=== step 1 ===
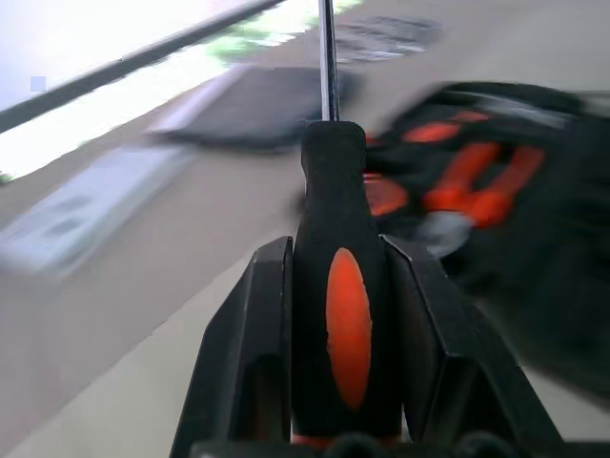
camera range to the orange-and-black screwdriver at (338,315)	7 centimetres
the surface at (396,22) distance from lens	64 centimetres
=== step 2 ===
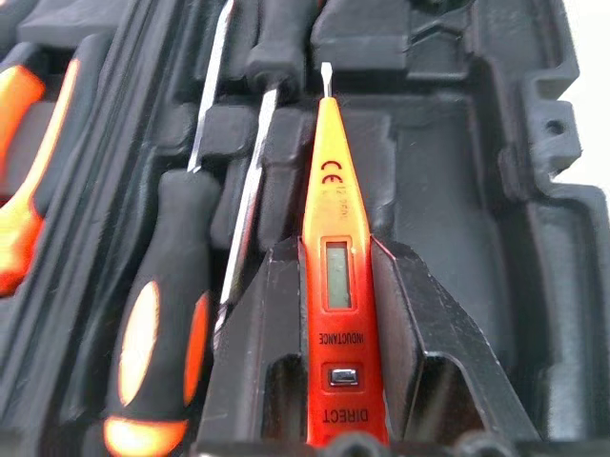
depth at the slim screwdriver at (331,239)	9 centimetres
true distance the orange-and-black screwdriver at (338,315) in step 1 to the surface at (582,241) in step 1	20 centimetres
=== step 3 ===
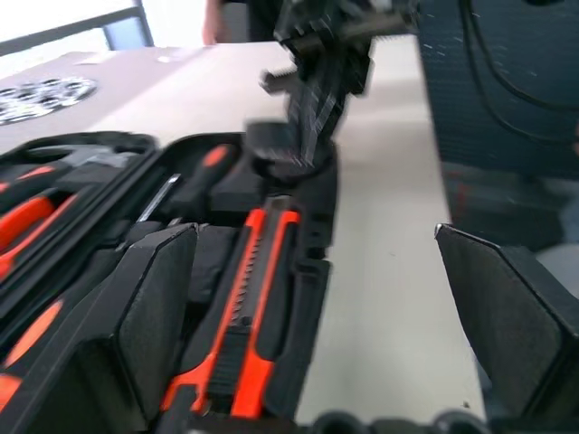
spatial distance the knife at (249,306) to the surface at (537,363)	12 centimetres
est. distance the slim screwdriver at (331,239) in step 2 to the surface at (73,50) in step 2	13 centimetres
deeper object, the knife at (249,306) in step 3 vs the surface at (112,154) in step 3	The surface at (112,154) in step 3
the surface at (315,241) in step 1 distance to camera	8 centimetres
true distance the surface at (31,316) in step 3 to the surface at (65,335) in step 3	13 centimetres
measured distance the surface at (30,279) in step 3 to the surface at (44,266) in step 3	1 centimetre
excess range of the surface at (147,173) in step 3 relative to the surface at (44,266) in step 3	7 centimetres
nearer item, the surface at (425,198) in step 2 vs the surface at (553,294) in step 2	The surface at (553,294) in step 2
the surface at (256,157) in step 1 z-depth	39 centimetres
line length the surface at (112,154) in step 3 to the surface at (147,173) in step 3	6 centimetres
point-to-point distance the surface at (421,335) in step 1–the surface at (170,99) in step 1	53 centimetres
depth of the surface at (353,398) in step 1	7 centimetres
